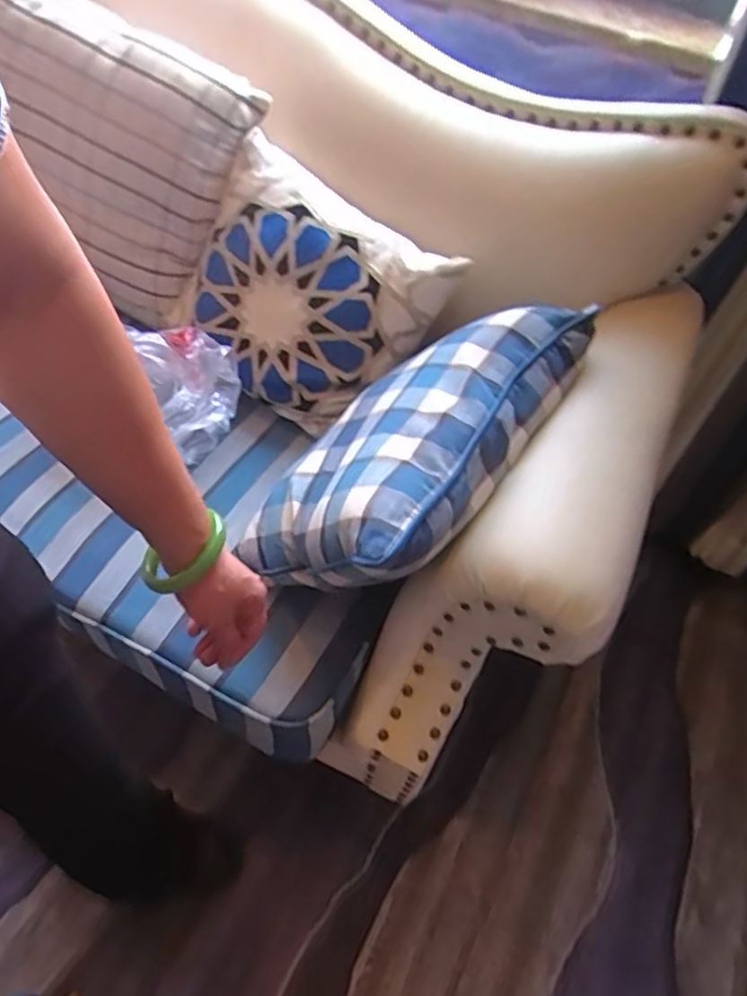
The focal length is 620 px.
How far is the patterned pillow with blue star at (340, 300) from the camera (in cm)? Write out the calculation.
Edge pixels: (226, 187), (436, 319)
Real size ≈ 39.1 cm
Size in pixels = √((436 - 226)² + (319 - 187)²) = 248 px
Depth = focal length × real size / size in pixels = 620 × 39.1 / 248 = 97.8 cm
